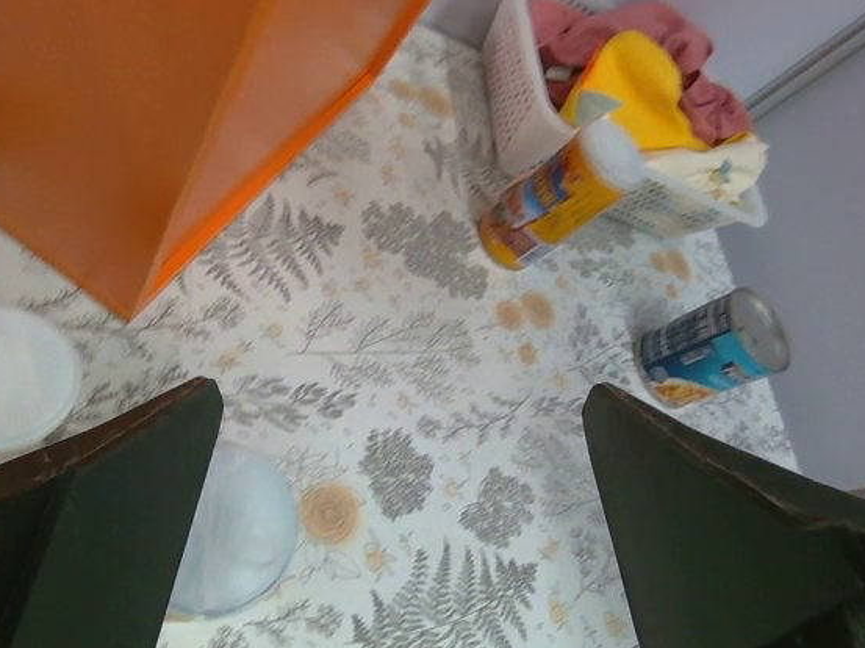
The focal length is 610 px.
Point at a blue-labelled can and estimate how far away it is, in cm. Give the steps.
Location: (725, 345)
Endpoints: (697, 308), (727, 391)
Size in the image = √((727 - 697)² + (391 - 308)²) = 88 px
True size ≈ 8.1 cm
Depth = focal length · true size / size in the image = 610 · 8.1 / 88 = 56.1 cm
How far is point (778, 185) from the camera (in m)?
0.83
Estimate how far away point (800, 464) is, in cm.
75.6
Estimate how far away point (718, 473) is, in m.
0.09
